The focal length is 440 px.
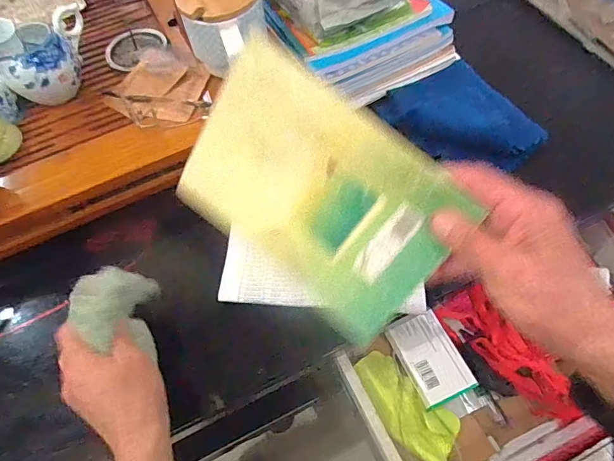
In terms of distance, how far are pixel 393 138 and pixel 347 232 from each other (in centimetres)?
7.6

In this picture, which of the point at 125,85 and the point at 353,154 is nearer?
the point at 353,154

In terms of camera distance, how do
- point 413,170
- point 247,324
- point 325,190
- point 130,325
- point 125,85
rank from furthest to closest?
point 247,324 > point 125,85 > point 130,325 > point 325,190 > point 413,170

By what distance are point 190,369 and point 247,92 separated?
0.41 metres

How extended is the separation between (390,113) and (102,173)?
34.1 cm

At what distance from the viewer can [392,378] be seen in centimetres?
52.0

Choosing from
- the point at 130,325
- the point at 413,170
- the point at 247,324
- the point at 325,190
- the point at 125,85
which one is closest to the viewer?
the point at 413,170

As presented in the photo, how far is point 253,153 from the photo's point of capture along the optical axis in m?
0.33

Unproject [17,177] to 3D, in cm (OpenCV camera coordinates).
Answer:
(-30.7, -5.6, 46.3)

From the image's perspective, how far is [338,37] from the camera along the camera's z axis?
0.53 m

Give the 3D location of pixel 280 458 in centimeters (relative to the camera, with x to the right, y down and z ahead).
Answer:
(-4.7, 39.8, 76.2)

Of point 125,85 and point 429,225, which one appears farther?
point 125,85

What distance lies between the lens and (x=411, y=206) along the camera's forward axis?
0.30m

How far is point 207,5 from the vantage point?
444mm

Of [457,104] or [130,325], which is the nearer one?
[130,325]

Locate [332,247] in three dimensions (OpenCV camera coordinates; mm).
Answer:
(19, 13, 330)

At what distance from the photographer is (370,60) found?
0.54m

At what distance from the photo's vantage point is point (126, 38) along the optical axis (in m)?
0.55

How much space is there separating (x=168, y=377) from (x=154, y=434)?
0.23 metres

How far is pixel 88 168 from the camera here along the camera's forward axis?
1.580ft

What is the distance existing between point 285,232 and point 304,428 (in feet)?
1.90

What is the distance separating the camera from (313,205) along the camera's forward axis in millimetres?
326

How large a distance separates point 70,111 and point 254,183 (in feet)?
1.05
